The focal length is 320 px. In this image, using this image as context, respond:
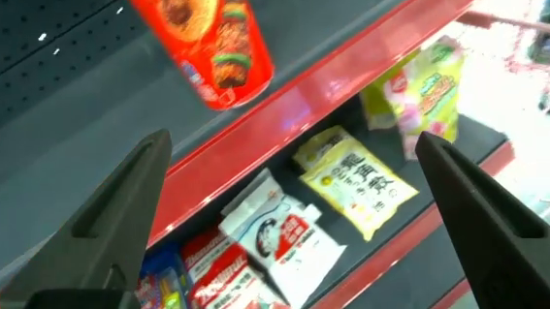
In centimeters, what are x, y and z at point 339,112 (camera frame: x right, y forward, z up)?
(15.1, 75.8, 9.7)

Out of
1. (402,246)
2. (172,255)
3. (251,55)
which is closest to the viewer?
(251,55)

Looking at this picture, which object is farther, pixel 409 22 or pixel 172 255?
pixel 172 255

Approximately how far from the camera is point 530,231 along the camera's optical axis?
0.09m

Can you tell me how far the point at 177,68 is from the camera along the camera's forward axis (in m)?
0.34

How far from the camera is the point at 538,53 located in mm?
561

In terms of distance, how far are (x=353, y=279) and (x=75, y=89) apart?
521mm

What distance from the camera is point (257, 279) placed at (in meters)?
0.56

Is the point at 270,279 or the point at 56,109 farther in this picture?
the point at 270,279

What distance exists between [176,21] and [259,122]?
0.303 feet

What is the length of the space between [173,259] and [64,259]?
64.7 centimetres

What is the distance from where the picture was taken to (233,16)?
210 mm

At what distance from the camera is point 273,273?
1.869ft

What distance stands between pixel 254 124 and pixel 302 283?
0.40m

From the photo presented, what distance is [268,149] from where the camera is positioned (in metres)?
0.26

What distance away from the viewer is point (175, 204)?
9.54 inches

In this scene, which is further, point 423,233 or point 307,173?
point 307,173

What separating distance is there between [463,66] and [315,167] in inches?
12.96

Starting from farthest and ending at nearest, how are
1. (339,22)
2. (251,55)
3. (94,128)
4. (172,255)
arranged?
(172,255) → (94,128) → (339,22) → (251,55)

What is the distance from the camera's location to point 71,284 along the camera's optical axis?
0.218 feet

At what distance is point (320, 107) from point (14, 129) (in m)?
0.41

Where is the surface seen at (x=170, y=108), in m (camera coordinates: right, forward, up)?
(-0.096, 0.292, 0.042)

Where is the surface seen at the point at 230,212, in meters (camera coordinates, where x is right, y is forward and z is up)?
(-0.089, 0.637, -0.117)
